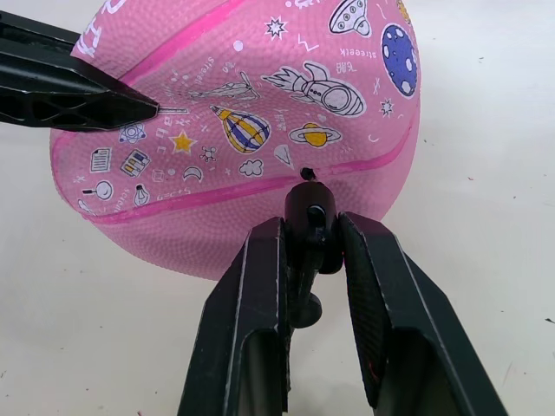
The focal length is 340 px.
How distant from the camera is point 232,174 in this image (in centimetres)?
12.8

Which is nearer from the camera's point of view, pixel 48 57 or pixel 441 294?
pixel 441 294

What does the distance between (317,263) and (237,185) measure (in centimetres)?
5.0

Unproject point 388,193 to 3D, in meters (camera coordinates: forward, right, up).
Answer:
(0.132, 0.043, 0.005)

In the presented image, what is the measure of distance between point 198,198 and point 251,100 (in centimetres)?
4.5

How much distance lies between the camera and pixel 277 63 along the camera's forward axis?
94 millimetres

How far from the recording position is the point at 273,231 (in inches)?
3.45

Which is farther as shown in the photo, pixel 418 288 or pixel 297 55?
pixel 297 55

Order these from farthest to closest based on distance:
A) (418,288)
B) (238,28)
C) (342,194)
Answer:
(342,194) → (238,28) → (418,288)

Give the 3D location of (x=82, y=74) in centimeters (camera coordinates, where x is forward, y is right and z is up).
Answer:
(10.0, -5.8, 3.9)

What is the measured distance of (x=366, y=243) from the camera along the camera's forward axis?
78 millimetres

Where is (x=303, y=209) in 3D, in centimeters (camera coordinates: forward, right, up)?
(10.2, 0.8, -0.1)

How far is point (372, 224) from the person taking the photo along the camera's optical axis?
91 mm

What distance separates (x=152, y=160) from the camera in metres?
0.126

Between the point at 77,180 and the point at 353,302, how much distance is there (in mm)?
112

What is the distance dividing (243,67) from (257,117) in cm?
2.1

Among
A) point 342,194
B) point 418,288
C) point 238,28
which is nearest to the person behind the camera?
point 418,288

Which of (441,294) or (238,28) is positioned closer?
(441,294)

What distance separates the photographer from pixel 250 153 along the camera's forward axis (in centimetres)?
12.4

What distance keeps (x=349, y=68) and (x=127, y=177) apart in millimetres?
89

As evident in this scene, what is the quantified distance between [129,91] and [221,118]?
3.0 cm

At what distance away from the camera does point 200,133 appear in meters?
0.121

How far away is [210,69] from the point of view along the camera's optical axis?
9.9 cm
